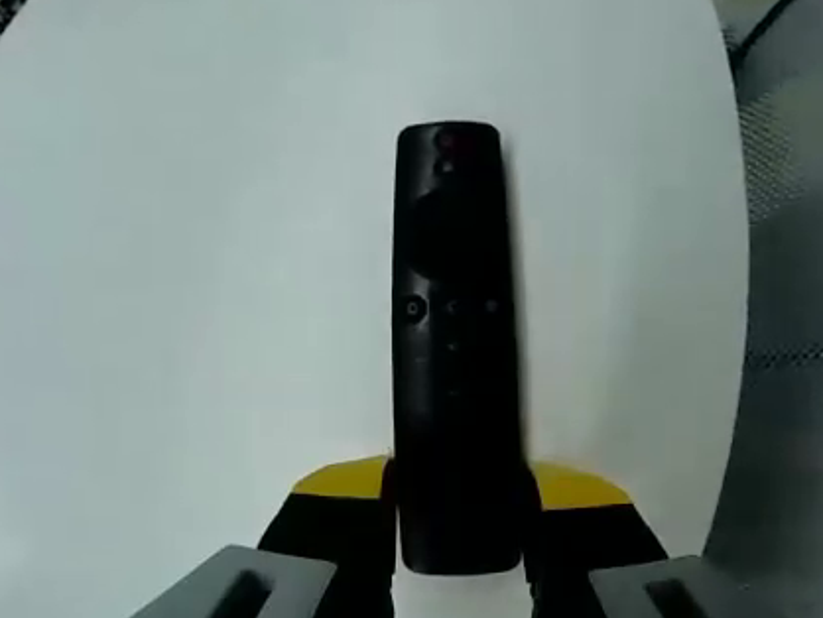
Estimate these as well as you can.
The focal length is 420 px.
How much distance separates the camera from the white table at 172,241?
about 15.6cm
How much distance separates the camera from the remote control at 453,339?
about 11.4cm
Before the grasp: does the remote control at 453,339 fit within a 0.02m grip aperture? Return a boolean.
false
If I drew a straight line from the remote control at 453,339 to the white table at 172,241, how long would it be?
about 14.1cm
